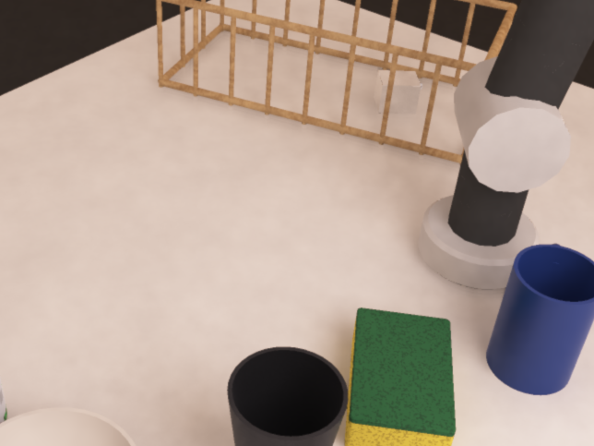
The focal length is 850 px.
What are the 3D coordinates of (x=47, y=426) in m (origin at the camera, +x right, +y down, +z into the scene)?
(-0.172, 0.140, 0.578)

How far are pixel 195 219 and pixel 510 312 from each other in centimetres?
31.6

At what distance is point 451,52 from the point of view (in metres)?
1.137

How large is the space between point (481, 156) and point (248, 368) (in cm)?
26.8

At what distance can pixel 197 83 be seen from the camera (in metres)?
0.987

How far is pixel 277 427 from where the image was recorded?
0.591 meters

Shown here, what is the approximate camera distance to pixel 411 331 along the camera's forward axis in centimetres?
66.3

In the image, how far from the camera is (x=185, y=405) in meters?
0.632

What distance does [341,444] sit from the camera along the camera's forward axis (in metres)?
0.616

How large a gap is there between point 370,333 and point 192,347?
0.144 meters

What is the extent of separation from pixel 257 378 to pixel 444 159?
446mm

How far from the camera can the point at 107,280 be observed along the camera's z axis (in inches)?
28.89

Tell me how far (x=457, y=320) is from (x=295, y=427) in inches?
8.04

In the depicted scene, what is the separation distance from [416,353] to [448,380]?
0.033m

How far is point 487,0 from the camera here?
0.986 m

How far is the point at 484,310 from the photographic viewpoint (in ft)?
2.430

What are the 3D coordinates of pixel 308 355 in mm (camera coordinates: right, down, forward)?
(8, 87, 556)

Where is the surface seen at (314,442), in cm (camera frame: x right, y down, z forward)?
(1.0, 13.2, 50.8)
